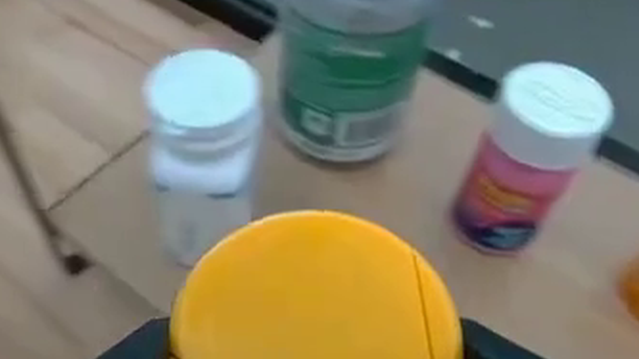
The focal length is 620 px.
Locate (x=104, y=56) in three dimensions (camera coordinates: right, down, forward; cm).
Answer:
(-14.5, -8.2, 41.3)

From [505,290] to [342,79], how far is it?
11.3 centimetres

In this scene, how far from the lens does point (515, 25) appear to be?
1856mm

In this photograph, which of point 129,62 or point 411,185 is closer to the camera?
point 411,185

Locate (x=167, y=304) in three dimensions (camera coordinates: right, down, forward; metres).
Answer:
(-0.064, 0.052, 0.253)

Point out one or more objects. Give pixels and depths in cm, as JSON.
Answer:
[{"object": "yellow lid", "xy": [315, 348], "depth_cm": 9.3}]

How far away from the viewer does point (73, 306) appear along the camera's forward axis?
29.6cm

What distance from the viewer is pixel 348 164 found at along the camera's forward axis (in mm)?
309

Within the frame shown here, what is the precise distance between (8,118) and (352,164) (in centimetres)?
21.9

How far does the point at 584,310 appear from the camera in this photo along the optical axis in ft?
0.883

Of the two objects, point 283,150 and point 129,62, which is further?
point 129,62

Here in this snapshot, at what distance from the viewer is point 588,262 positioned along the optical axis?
28.4 cm

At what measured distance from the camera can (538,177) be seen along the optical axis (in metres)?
0.244

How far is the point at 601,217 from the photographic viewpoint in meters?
0.301

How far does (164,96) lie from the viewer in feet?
0.692

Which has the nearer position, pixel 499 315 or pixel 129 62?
pixel 499 315

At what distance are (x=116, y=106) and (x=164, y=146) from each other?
0.612 feet

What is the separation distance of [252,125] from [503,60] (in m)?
1.647
